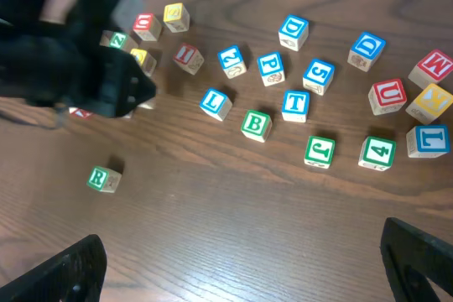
Is it wrong to say that the green-edged block near <256, 127> sits left of the green cube near <377, 154> from the camera's point of view?
no
From which side of the photo should a sideways-moving cover start so that the green cube near <377, 154> stays visible longer than the green-edged block near <256, 127>, left or right?
left
